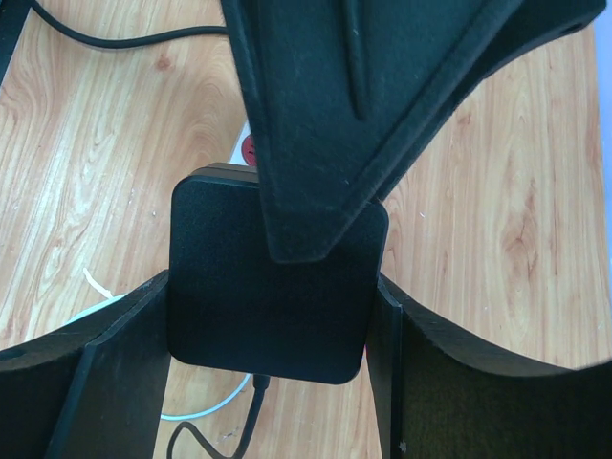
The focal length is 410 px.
Which one is less deep in the scene, the spot at (17, 298) or the spot at (148, 373)?
the spot at (148, 373)
Estimate the camera's range to the spot at (163, 425).
about 31.6 centimetres
what is distance of the spot at (78, 177) to the camera
about 32.8 centimetres
Give the range difference of the spot at (543, 183) relative to the spot at (267, 117).
about 45.3 centimetres
the depth at the spot at (436, 148)?
about 48.1 centimetres
Find the distance between the spot at (163, 425) and the spot at (17, 298).
about 14.6 centimetres
what's the real distance the spot at (436, 148) to the spot at (148, 373)
about 43.9 centimetres
Distance from the spot at (267, 117) to the spot at (543, 183)?
about 55.1 centimetres
